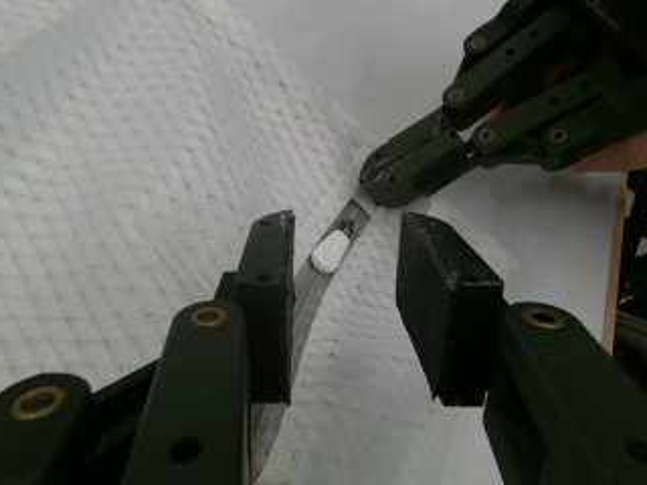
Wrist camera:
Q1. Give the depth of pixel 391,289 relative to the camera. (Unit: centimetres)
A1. 18.2 centimetres

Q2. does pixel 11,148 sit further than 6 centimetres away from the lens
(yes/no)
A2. Yes

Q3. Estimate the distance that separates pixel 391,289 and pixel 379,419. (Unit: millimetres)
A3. 50 millimetres

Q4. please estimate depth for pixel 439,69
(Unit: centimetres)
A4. 24.6 centimetres

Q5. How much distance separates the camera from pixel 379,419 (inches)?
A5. 6.3 inches

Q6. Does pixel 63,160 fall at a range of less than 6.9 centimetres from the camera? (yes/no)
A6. No

